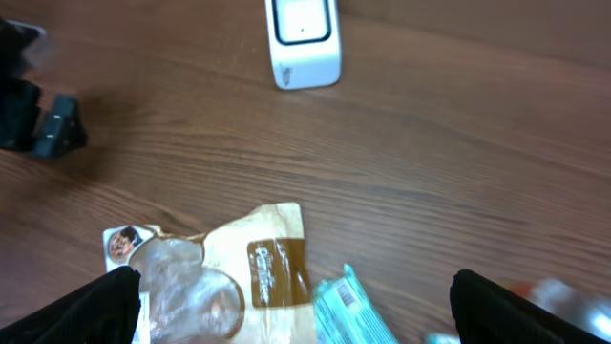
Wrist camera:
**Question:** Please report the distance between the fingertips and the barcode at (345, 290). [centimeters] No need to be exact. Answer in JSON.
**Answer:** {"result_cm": 25}

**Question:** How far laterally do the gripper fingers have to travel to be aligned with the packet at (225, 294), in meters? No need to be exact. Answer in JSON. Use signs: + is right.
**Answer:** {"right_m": -0.08}

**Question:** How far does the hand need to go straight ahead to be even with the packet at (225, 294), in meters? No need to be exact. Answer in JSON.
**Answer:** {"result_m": 0.17}

